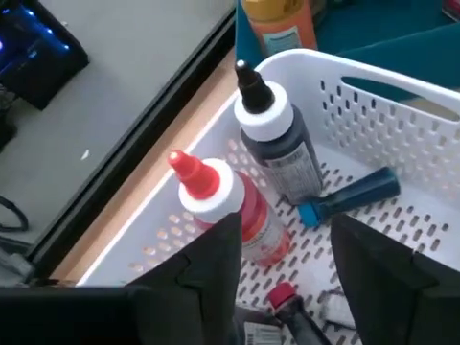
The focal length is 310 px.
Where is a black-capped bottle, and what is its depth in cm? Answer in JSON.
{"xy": [275, 138], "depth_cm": 15.6}
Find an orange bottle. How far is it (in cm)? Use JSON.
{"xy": [280, 17], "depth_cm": 21.6}
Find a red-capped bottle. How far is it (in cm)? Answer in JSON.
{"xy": [218, 191], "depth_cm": 13.4}
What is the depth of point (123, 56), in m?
1.90
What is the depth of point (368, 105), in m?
0.17
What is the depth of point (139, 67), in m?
1.79
